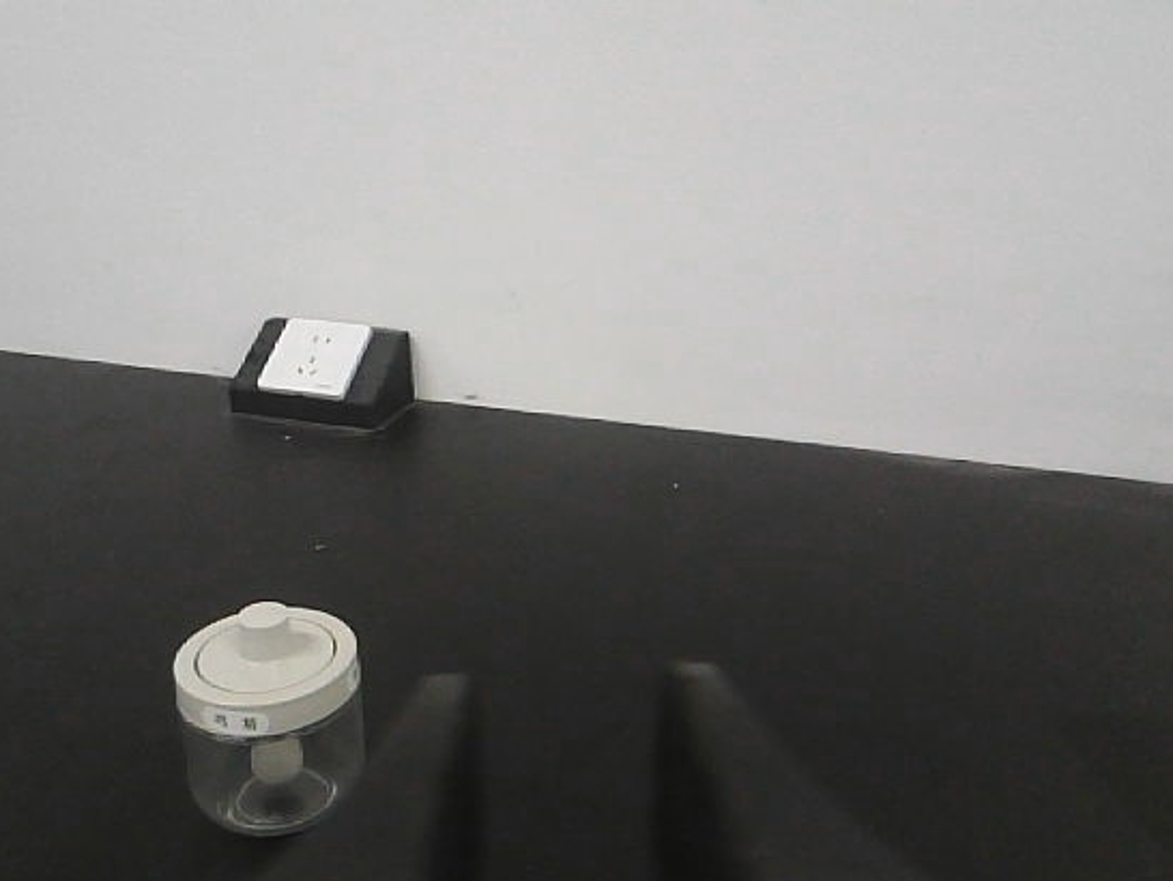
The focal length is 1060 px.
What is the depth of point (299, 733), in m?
0.46
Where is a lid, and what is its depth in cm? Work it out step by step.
Position in the image: (271, 667)
Edge pixels: (175, 669), (357, 669)
Apparent span = 357 − 175 = 182 px
True span ≈ 7.9 cm
Distance = focal length × true span ÷ apparent span = 1060 × 7.9 ÷ 182 = 46.0 cm
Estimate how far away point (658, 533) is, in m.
0.77
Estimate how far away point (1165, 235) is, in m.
0.80
